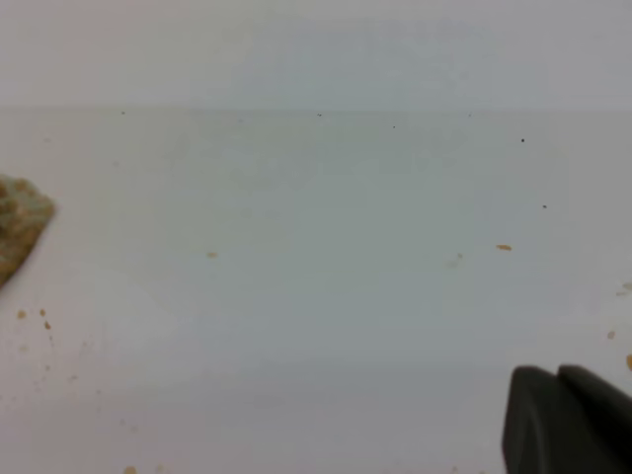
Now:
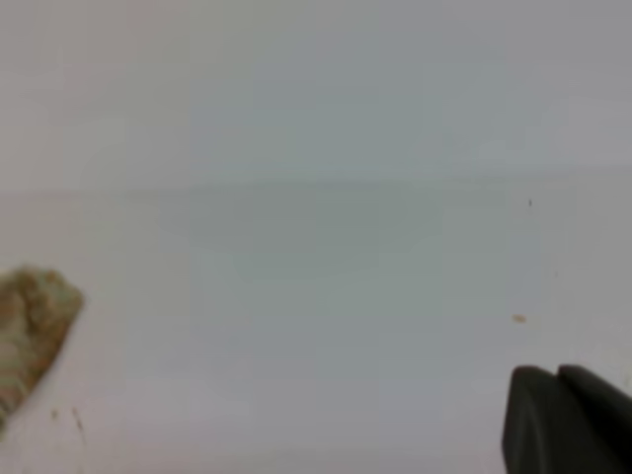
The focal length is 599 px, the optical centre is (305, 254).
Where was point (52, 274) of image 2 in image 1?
[23, 182]
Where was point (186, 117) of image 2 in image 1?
[168, 26]
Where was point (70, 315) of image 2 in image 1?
[41, 222]
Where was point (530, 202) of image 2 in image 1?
[521, 136]
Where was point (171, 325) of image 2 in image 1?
[146, 237]
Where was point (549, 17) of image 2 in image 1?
out of view
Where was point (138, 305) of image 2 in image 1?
[113, 217]
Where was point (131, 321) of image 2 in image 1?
[105, 232]
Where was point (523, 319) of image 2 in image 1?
[506, 247]
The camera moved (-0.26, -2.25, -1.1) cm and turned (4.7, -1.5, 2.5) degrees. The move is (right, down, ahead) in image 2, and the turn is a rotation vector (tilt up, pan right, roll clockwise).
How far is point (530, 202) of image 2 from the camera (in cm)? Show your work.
Match in image 1: (521, 136)
Lens distortion: small
Corrected for the turn = (521, 136) rotated by (-4.7, 1.5, -2.5) degrees = (532, 176)
Parallax in y = 176 - 202 = -26 px
Pixels from centre = 176 - 254 = -78 px
Depth = (focal length * move down - pixels from centre * move ahead) / parallax = (599 * (-2.25) - (-78) * (-1.1)) / (-26) = (-1347.75 - 85.8) / (-26) = -1433.55 / (-26) = 55.1 cm
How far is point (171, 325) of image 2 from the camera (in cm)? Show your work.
Match in image 1: (146, 237)
Lens distortion: small
Corrected for the turn = (146, 237) rotated by (-4.7, 1.5, -2.5) degrees = (163, 293)
Parallax in y = 293 - 325 = -32 px
Pixels from centre = 293 - 254 = 39 px
Depth = (focal length * move down - pixels from centre * move ahead) / parallax = (599 * (-2.25) - 39 * (-1.1)) / (-32) = (-1347.75 - (-42.9)) / (-32) = -1304.85 / (-32) = 40.8 cm
